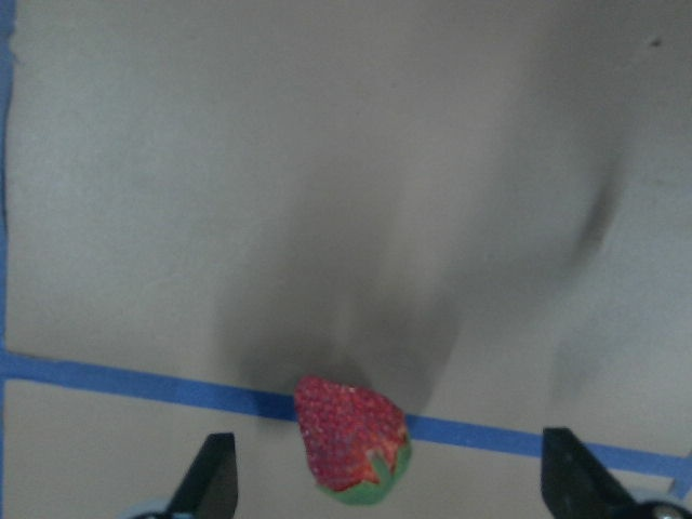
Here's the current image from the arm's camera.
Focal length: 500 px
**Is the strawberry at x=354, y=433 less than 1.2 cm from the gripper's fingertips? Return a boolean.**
False

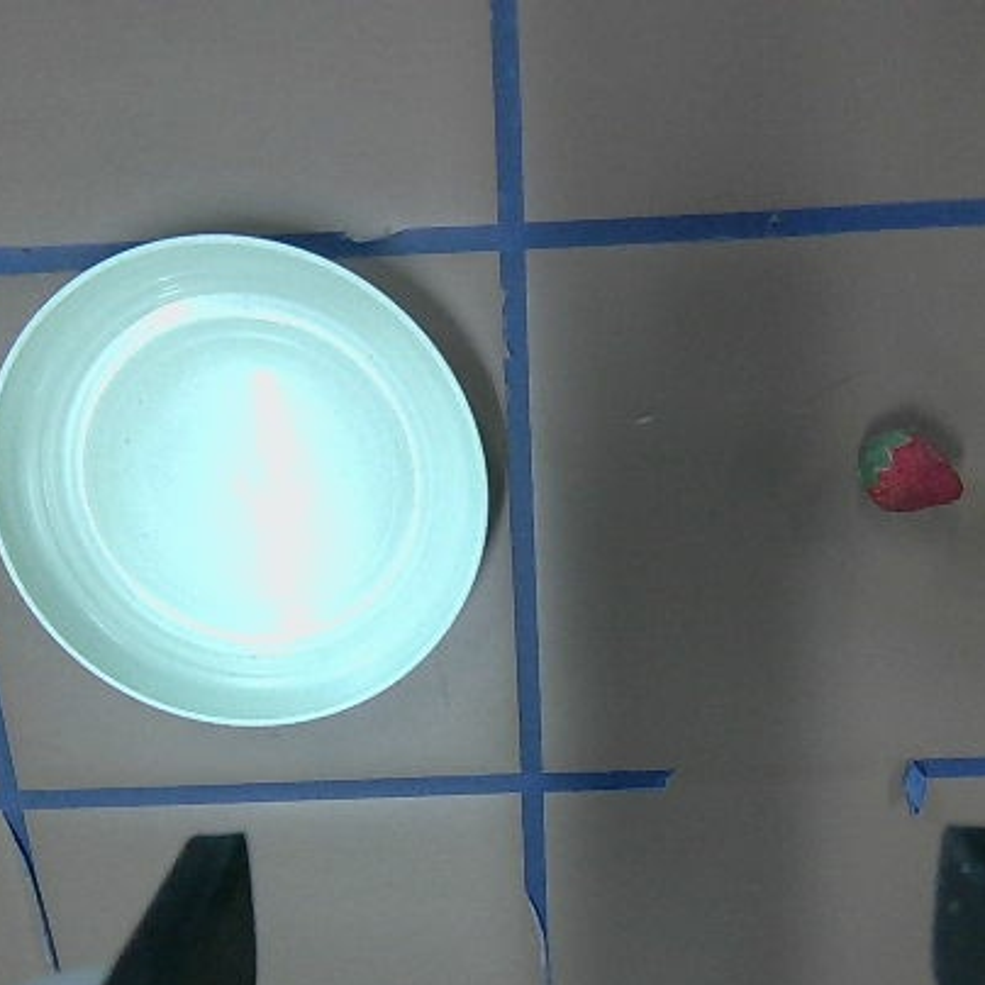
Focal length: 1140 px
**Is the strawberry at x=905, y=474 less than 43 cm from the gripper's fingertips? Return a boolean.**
True

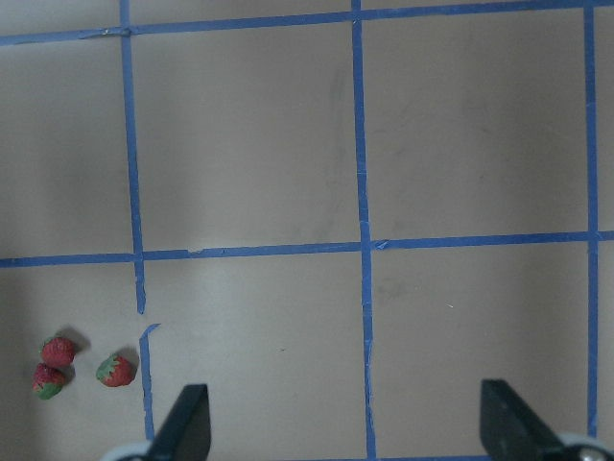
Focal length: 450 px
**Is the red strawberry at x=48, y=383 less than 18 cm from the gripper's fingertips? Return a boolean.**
False

